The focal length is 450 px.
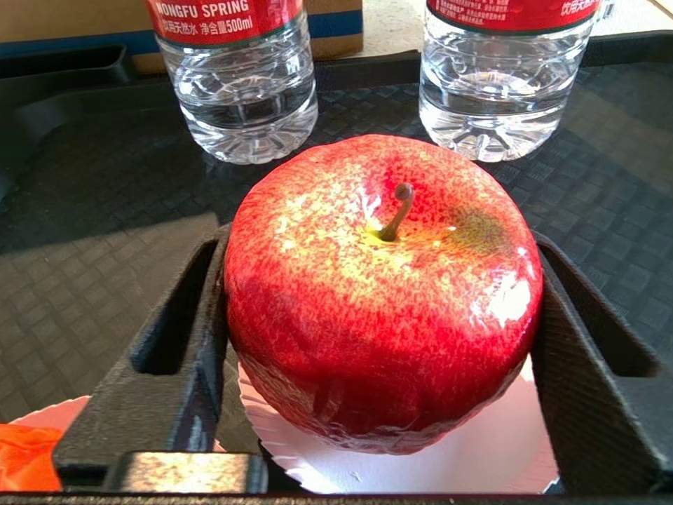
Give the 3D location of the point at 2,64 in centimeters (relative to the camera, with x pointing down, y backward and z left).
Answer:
(-12.1, -29.0, 21.6)

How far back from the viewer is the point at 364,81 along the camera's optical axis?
27.2 cm

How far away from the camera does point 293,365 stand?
8.9 centimetres

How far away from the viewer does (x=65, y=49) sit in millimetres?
287

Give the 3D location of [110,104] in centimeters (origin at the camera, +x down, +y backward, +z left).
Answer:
(-9.0, -27.4, 13.8)

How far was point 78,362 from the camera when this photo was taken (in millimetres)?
173

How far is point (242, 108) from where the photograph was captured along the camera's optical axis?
0.22 meters

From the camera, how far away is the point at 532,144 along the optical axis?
210mm

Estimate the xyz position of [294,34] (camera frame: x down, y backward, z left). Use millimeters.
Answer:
(-102, -210, 20)

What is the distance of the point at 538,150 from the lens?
21.4cm

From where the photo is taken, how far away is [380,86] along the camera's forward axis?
27.3 centimetres

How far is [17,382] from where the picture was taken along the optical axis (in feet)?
0.55
